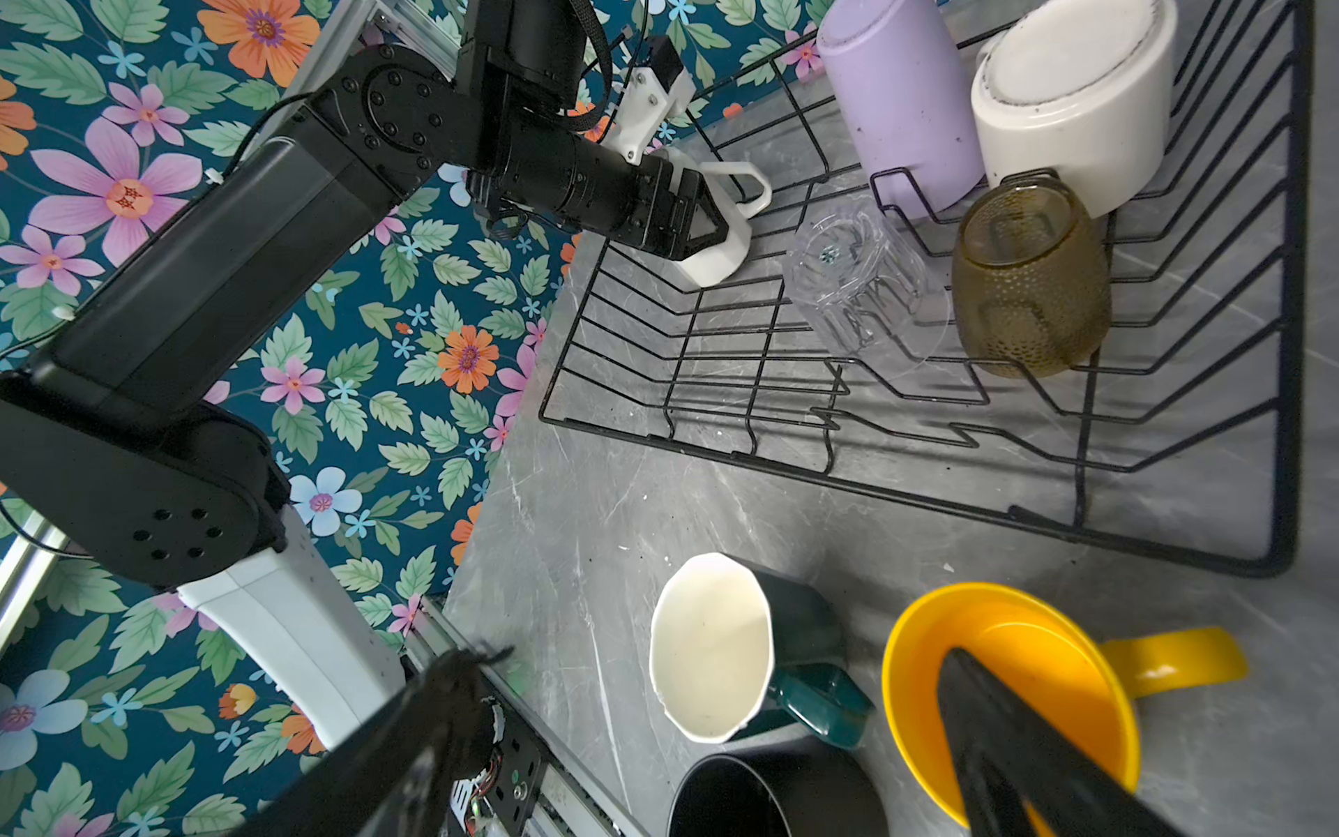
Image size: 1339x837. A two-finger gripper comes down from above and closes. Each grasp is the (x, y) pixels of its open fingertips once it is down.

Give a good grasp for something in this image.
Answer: [[755, 552], [766, 748]]

